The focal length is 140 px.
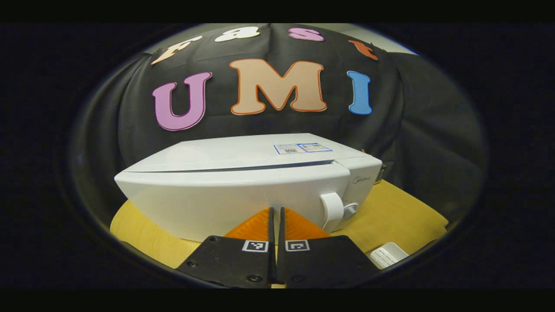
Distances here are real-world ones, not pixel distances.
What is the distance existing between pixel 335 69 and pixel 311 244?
2.049 feet

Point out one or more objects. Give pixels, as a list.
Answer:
- white microwave (243, 154)
- wooden table (403, 208)
- small white ribbed tray (388, 255)

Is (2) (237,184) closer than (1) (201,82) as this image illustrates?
Yes

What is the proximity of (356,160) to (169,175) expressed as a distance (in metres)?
0.240

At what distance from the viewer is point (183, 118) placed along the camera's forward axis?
42.6 cm

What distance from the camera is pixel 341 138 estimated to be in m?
0.560

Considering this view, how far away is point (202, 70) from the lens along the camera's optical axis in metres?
0.357

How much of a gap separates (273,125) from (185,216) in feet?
1.431

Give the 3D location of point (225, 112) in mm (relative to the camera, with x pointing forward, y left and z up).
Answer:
(448, 185, 190)

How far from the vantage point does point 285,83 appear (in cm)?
42.9

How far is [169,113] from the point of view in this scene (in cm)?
40.2

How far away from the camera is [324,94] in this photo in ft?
1.511

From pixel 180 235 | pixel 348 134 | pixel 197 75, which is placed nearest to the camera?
pixel 180 235

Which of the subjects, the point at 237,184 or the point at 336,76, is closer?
the point at 237,184

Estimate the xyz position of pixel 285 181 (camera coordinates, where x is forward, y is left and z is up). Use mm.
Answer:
(131, -8, -25)

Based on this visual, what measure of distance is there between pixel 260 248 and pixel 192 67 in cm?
61.8

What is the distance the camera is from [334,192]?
150 mm

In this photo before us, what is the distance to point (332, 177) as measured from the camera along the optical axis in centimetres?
13.9
